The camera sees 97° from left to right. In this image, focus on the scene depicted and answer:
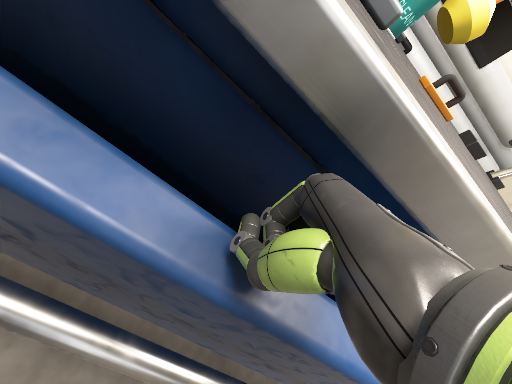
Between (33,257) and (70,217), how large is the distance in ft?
0.509

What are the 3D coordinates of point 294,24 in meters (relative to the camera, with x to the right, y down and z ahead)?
(0.022, -0.096, 0.130)

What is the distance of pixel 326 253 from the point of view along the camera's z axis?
93 mm

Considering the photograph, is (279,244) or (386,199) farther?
(386,199)

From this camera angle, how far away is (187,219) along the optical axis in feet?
0.549

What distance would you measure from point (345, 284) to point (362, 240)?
0.054 ft

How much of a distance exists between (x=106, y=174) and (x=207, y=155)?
0.944 feet

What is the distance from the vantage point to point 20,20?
1.112 feet

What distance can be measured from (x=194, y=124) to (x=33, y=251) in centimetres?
26.5

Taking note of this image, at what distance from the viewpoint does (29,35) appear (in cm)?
35.3

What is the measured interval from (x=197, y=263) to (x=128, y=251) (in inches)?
1.74

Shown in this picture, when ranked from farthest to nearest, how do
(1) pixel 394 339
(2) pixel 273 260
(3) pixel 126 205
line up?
(3) pixel 126 205, (2) pixel 273 260, (1) pixel 394 339

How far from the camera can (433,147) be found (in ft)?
0.515

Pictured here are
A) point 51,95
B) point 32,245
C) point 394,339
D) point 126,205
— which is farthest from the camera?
point 51,95

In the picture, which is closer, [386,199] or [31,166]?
[31,166]

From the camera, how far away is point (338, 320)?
223 millimetres

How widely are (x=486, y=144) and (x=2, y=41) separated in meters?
3.402

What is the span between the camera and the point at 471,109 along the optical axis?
212.8 cm

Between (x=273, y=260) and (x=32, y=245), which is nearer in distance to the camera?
(x=273, y=260)

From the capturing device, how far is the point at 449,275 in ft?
0.213

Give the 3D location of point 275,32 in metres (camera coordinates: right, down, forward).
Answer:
(0.012, -0.095, 0.135)

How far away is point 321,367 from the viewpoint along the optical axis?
0.699 feet

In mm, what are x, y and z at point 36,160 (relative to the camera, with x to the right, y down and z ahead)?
(-122, -17, 125)
